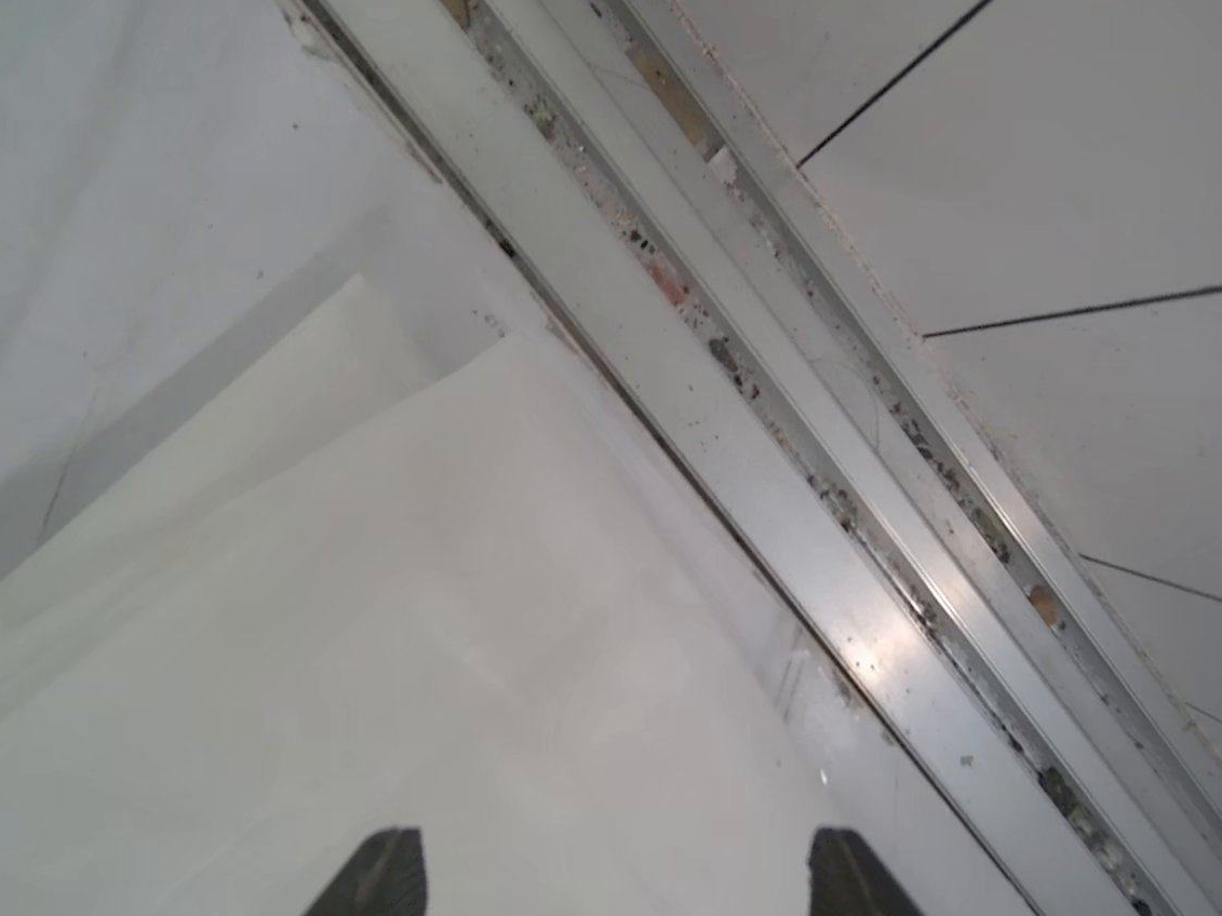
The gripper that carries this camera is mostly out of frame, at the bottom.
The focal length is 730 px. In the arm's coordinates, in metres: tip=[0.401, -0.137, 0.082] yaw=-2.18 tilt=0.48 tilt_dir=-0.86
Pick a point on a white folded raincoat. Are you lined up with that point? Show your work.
White folded raincoat: at (278, 706)
Spot straight below the gripper: (584, 701)
Gap right in the picture ≈ -0.064 m
Gap up in the picture ≈ 0.001 m
Picture right, in the arm's axes = (cos(yaw), sin(yaw)) = (cos(-2.18), sin(-2.18)) = (-0.572, -0.820)
Picture up, in the arm's axes = (-sin(yaw), cos(yaw)) = (0.820, -0.572)
Move = gap right · picture right + gap up · picture up = -0.064 · (-0.572, -0.820) + 0.001 · (0.820, -0.572) = (0.037, 0.052) m
Target = tip + move = (0.401, -0.137) + (0.037, 0.052) = (0.438, -0.085) m
Distance to move = √(0.037² + 0.052²) = 0.064 m
Lined up (within 0.02 m)? 0.064 ≥ 0.02, so no
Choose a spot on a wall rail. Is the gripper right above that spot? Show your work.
Wall rail: at (872, 638)
Spot straight below the gripper: (584, 701)
Gap right in the picture ≈ 0.073 m
Gap up in the picture ≈ 0.009 m
Picture right, in the arm's axes = (cos(yaw), sin(yaw)) = (cos(-2.18), sin(-2.18)) = (-0.572, -0.820)
Picture up, in the arm's axes = (-sin(yaw), cos(yaw)) = (0.820, -0.572)
Move = gap right · picture right + gap up · picture up = 0.073 · (-0.572, -0.820) + 0.009 · (0.820, -0.572) = (-0.034, -0.065) m
Target = tip + move = (0.401, -0.137) + (-0.034, -0.065) = (0.367, -0.202) m
Distance to move = √((-0.034)² + (-0.065)²) = 0.073 m
Lined up (within 0.02 m)? 0.073 ≥ 0.02, so no
